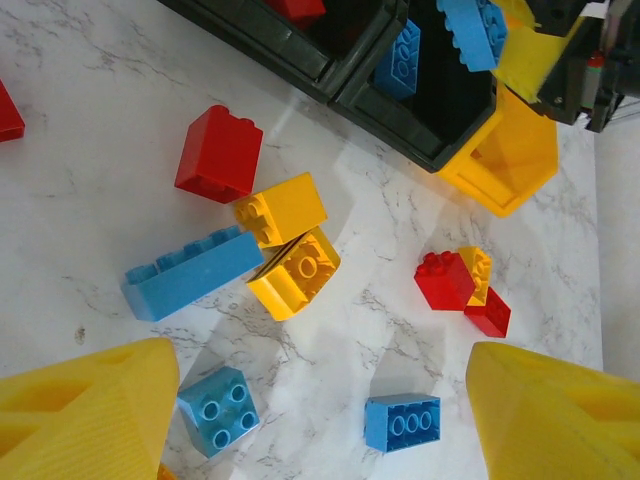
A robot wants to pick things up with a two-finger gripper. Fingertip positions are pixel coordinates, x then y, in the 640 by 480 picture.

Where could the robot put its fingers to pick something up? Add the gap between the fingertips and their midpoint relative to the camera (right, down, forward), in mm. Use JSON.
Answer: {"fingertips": [[167, 228], [204, 309]], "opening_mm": 47, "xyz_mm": [-70, 17, 206]}

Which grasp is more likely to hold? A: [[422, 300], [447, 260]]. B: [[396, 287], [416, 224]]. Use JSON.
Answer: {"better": "A", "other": "misses"}

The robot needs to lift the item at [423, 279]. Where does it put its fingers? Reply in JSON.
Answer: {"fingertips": [[419, 240], [451, 316]]}

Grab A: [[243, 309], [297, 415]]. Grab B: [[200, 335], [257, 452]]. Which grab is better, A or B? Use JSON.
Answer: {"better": "B", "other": "misses"}

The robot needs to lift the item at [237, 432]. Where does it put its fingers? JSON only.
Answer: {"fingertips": [[166, 439], [256, 380]]}

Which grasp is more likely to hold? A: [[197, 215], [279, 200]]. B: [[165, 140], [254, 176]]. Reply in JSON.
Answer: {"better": "B", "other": "slips"}

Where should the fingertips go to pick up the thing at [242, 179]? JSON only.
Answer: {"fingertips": [[161, 142], [257, 172]]}

